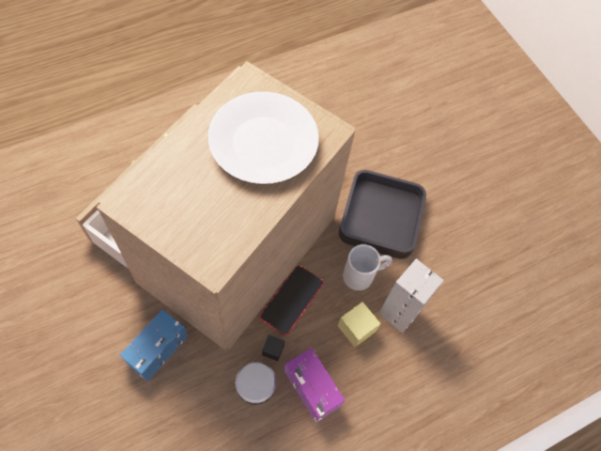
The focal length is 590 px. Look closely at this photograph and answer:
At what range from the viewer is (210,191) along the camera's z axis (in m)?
1.06

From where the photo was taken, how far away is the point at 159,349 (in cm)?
121.7

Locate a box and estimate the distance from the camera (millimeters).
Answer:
(409, 295), 1178 millimeters

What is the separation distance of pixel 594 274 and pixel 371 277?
0.56 metres

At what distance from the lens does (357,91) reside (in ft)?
5.38

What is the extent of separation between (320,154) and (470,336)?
57.0 cm

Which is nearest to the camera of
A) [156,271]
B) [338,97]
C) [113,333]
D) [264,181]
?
[264,181]

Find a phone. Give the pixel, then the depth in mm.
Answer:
[291, 300], 1350 mm

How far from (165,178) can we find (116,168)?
47.7cm

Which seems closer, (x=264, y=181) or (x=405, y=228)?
(x=264, y=181)

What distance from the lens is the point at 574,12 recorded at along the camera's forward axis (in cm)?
152.5

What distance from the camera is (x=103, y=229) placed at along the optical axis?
1380 millimetres

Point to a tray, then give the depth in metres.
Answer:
[383, 213], 1.469 metres

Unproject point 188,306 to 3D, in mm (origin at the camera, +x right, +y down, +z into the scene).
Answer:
(-224, 162, 1190)

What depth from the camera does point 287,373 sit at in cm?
125.6

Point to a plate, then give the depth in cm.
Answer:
(263, 137), 111.1 cm

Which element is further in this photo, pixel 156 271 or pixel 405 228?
pixel 405 228

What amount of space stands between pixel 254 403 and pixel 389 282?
41.7 cm

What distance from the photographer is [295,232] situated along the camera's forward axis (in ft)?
3.92

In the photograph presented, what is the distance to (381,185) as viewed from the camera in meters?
1.50

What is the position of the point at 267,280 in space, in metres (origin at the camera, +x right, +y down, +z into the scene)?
(-0.069, 0.113, 1.227)
